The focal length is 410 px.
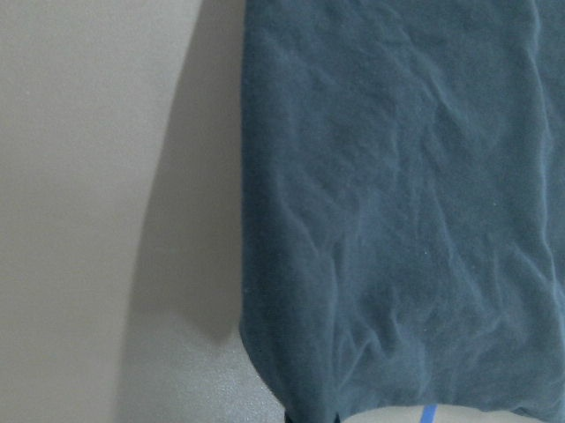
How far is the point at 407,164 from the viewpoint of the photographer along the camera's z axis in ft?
0.677

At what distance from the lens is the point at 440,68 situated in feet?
0.693

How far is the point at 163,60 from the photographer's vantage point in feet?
0.515

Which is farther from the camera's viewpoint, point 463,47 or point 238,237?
point 463,47

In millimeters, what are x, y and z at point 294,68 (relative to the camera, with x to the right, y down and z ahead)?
(5, -63, 176)

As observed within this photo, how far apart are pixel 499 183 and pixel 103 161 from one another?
0.209 metres

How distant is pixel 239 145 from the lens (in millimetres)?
173

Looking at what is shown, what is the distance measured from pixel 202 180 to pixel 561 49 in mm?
238

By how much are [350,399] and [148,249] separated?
0.412 feet

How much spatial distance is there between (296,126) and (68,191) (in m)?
0.092

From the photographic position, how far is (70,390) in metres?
0.154

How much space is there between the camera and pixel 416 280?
0.692ft

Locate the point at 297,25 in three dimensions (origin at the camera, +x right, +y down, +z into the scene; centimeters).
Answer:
(0.6, -8.1, 17.6)

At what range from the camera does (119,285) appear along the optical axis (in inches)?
6.22

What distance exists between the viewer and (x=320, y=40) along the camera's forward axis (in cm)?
18.1

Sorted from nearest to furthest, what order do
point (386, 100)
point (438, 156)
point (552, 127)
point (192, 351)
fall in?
point (192, 351) → point (386, 100) → point (438, 156) → point (552, 127)

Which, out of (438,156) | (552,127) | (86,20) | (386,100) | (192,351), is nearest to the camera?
(86,20)

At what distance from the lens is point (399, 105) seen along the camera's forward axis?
199 mm

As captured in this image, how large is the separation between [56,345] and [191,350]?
0.051 meters

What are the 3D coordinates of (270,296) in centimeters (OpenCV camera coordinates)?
(-0.5, 3.1, 15.2)

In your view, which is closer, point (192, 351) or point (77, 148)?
point (77, 148)

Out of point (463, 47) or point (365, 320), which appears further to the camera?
point (463, 47)

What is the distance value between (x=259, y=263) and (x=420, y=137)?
4.36 inches
